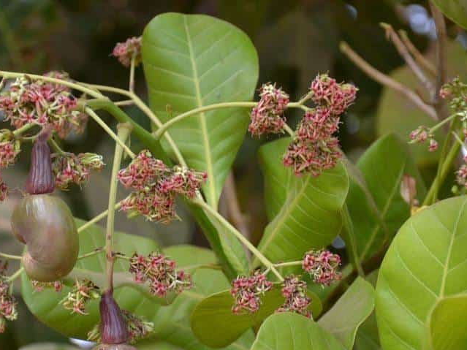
(1) Is the cluster of buds near <320, 128> less than 30 cm from the camera? Reply YES or NO.
Solution: NO.
(2) Which is the closer of the two, the brown branch near <387, 80> or the curved fruit near <46, 237>?
Solution: The curved fruit.
(3) Which of the leaf midrib near <202, 118> or the green leaf near <437, 275> is the shorter distance from the camera?
Solution: The green leaf.
(4) Check which of the surface at <391, 201> and the surface at <58, 164> is farther from the camera.
Solution: The surface at <391, 201>.
(5) In this picture, how far from the camera is the surface at <237, 76>?
Solution: 66.9 cm.
(6) What's the camera's distance to the surface at <145, 196>?
Solution: 56.5 cm.
